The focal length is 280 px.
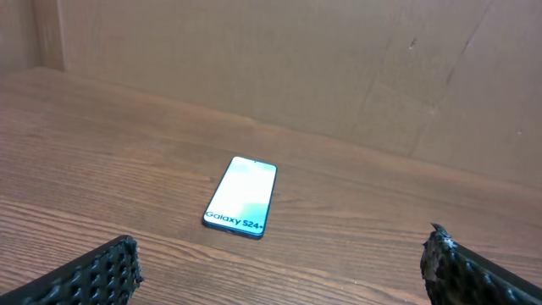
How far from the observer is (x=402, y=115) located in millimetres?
585

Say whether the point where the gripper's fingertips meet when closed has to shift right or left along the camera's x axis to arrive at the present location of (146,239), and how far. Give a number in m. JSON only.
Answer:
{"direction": "left", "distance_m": 0.130}

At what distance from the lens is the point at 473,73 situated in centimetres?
53.6

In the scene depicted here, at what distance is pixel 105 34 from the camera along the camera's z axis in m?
0.554

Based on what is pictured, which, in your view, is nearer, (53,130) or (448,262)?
(448,262)

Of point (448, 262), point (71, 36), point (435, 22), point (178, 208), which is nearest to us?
point (448, 262)

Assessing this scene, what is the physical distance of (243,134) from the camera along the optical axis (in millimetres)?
538

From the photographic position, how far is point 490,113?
56.9 cm

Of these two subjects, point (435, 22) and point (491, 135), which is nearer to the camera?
point (435, 22)

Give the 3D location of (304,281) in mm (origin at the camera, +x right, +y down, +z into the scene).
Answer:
(34, 133, 284)

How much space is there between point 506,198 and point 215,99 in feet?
2.075

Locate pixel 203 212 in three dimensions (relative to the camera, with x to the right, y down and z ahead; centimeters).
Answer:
(-8.4, 7.2, 33.8)

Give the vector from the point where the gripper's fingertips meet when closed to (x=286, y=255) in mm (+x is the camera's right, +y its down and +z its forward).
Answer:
(18, 81, 214)

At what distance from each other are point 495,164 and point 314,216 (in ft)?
1.698

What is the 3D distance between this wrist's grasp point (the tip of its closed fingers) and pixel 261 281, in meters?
0.203

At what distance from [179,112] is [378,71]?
0.407 meters

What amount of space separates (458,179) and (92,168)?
2.186 ft

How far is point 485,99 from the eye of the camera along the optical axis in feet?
1.825

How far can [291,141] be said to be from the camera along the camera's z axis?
558 millimetres

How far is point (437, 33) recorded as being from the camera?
0.509 m

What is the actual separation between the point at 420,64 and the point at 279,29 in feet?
0.937

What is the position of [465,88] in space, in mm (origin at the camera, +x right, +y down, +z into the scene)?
(391, -131, 550)

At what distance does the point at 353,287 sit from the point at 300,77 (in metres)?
0.406

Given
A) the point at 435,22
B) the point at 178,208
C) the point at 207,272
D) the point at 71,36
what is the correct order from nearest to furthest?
1. the point at 207,272
2. the point at 178,208
3. the point at 435,22
4. the point at 71,36

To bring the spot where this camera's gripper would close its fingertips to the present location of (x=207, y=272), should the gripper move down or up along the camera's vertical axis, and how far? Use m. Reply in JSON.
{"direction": "down", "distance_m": 0.083}

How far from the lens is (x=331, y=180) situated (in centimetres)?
46.3

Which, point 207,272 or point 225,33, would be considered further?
point 225,33
